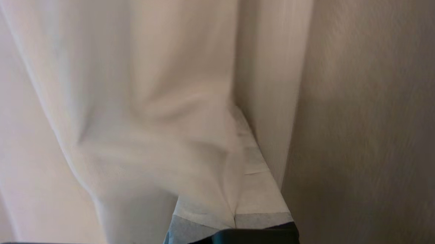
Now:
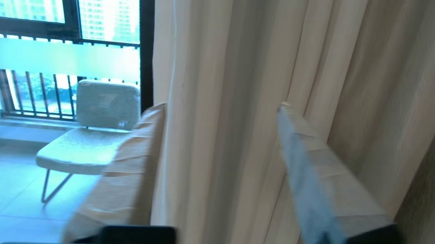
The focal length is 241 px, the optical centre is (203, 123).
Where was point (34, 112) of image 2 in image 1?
out of view
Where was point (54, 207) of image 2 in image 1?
out of view
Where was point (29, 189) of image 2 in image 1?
out of view
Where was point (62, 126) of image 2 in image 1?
out of view
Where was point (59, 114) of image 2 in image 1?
out of view
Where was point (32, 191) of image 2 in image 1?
out of view
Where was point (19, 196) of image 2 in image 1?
out of view
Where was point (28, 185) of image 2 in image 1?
out of view
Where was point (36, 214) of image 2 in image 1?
out of view
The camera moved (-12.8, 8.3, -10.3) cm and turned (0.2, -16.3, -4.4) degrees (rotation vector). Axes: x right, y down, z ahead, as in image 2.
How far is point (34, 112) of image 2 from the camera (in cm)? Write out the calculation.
Same point in image 1: out of view, so can't triangulate
Depth ≈ 212.0 cm
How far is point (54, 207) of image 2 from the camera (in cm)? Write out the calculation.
Same point in image 1: out of view, so can't triangulate
Depth ≈ 166.4 cm
